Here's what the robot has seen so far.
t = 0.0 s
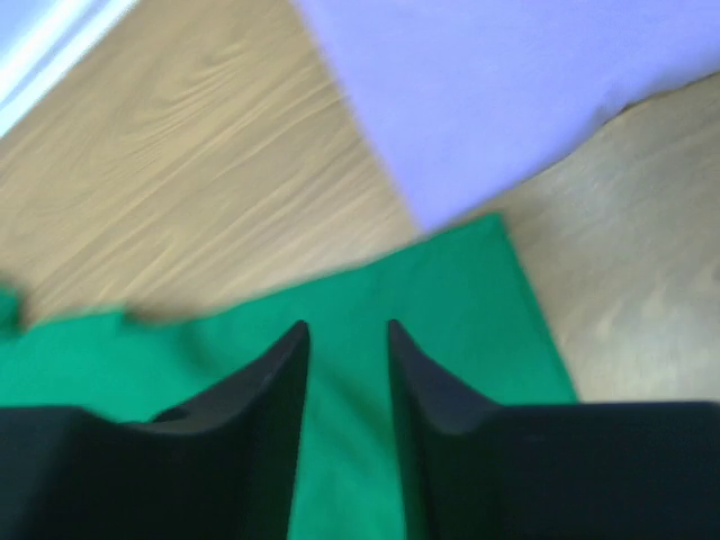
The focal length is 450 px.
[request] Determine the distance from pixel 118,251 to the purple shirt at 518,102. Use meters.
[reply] approx. 0.266 metres
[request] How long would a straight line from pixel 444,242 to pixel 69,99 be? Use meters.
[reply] approx. 0.277 metres
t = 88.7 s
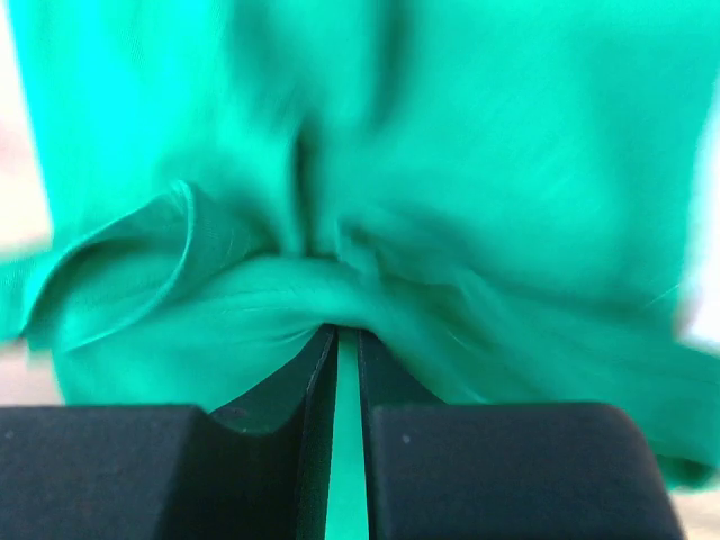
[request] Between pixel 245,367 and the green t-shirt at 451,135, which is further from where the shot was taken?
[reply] pixel 245,367
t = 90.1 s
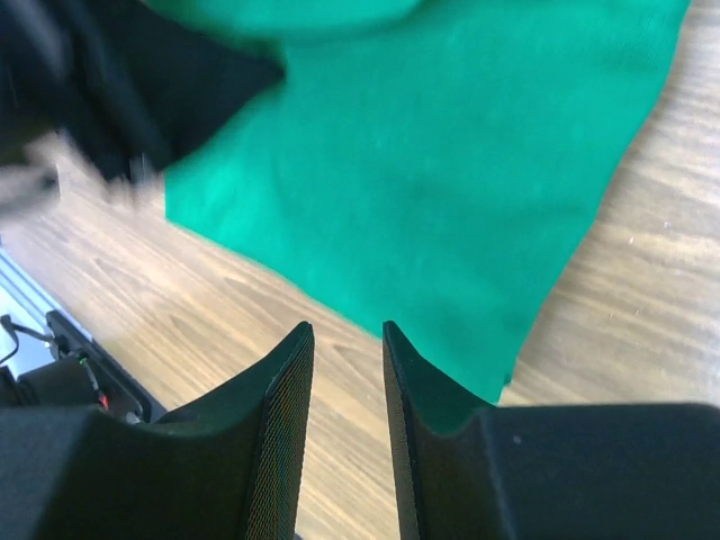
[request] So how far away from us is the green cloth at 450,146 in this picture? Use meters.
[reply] approx. 0.185 metres
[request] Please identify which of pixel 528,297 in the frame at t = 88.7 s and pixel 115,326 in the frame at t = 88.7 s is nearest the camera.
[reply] pixel 528,297 in the frame at t = 88.7 s
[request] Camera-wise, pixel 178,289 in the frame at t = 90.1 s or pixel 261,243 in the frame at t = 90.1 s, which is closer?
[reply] pixel 261,243 in the frame at t = 90.1 s
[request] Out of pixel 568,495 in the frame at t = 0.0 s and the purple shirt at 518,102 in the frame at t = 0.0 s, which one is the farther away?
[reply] the purple shirt at 518,102 in the frame at t = 0.0 s
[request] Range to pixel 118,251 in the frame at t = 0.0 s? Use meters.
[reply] approx. 0.303 metres
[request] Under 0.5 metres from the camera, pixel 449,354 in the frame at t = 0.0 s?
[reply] yes
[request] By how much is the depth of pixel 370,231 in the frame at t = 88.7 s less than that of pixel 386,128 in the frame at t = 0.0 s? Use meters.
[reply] 0.074 metres
